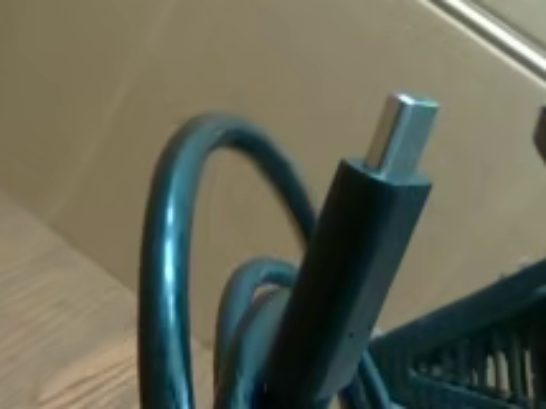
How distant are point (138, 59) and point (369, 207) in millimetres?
811

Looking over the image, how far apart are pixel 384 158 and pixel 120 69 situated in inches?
32.24

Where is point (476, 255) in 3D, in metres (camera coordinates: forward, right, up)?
(0.813, 0.196, -0.050)

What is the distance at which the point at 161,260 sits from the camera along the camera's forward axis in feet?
0.299

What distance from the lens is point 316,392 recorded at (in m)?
0.085

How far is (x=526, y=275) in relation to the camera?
230mm

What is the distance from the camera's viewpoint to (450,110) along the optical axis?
0.793 m

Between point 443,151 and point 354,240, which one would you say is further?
point 443,151

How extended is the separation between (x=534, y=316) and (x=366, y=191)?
0.541ft

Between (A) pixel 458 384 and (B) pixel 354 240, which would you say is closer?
(B) pixel 354 240

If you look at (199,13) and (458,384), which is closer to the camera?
(458,384)

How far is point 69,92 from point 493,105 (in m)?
0.439

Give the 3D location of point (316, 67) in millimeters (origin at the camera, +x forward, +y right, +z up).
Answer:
(816, 41, 132)

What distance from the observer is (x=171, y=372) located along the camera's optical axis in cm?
8.4

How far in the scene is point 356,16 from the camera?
2.618ft

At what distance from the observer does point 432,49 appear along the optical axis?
786 mm

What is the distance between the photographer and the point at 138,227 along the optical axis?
0.901m
